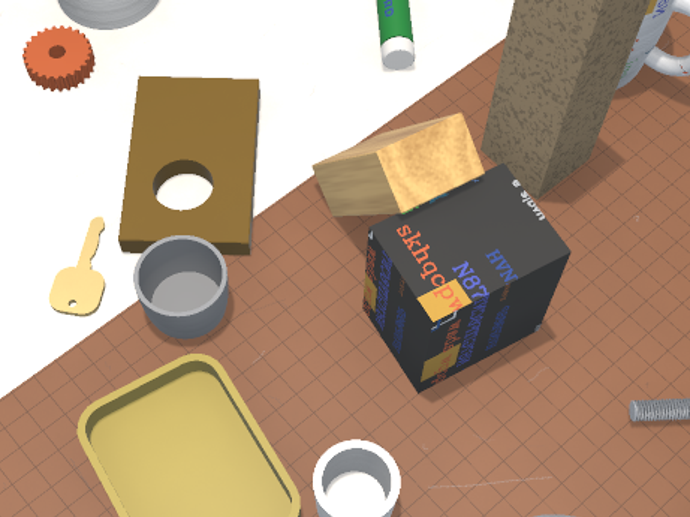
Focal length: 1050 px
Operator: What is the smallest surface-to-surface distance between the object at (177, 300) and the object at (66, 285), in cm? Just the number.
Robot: 2.2
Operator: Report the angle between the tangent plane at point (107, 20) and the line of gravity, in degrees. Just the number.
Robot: 2
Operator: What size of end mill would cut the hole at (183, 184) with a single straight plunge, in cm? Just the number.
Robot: 3.0
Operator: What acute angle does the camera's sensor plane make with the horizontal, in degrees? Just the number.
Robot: 31
